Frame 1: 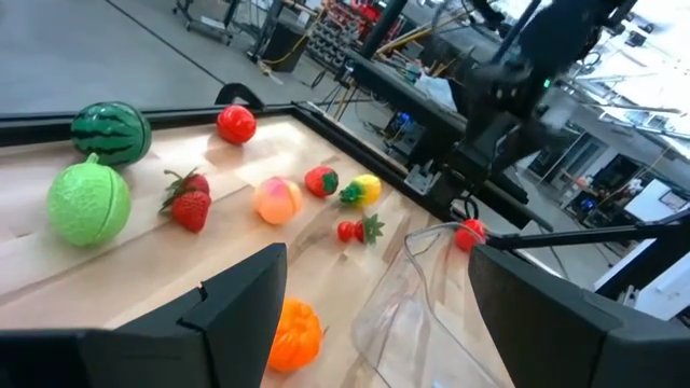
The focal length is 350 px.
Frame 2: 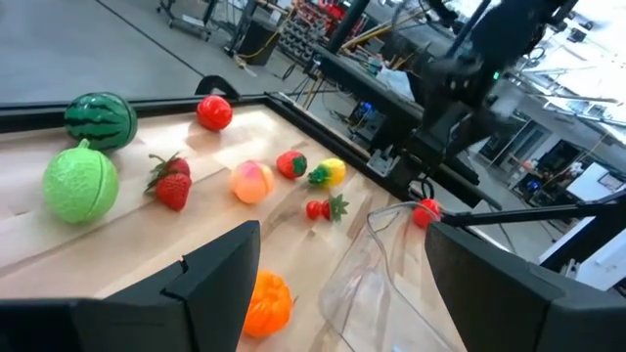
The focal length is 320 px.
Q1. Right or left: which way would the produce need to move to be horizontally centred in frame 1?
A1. Right

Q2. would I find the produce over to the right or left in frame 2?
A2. Left

